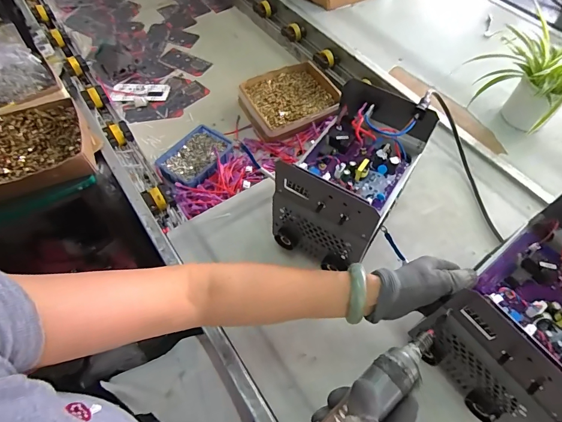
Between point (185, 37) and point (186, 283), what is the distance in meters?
0.96

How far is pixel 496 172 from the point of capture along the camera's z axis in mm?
699

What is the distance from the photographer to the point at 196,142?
30.79 inches

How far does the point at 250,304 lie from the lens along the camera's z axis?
0.39m

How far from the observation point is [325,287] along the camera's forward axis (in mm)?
402

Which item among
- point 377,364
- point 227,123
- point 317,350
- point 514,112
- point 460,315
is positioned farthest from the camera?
point 227,123

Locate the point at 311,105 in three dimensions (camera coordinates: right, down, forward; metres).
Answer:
(0.077, -0.261, 0.873)

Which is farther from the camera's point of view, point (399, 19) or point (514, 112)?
point (399, 19)

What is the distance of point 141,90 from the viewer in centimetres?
94.3

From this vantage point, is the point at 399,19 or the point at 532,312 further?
the point at 399,19

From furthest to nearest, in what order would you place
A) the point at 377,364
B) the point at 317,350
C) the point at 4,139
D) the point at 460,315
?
the point at 4,139
the point at 317,350
the point at 460,315
the point at 377,364

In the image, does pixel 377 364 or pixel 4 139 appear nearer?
pixel 377 364

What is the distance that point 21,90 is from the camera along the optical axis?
0.72 meters

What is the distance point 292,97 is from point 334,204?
52.3 cm

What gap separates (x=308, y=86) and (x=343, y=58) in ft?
0.42

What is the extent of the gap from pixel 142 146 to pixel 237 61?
1.293 ft

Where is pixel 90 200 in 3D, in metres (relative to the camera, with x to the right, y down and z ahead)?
(-0.384, -0.021, 0.710)

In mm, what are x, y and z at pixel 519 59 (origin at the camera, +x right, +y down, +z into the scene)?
(490, -313, 724)

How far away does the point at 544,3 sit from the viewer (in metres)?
1.02

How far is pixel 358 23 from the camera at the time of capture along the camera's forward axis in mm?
974

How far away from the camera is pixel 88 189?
0.70 meters

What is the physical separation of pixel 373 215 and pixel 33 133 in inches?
26.08

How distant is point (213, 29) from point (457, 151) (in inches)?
32.36
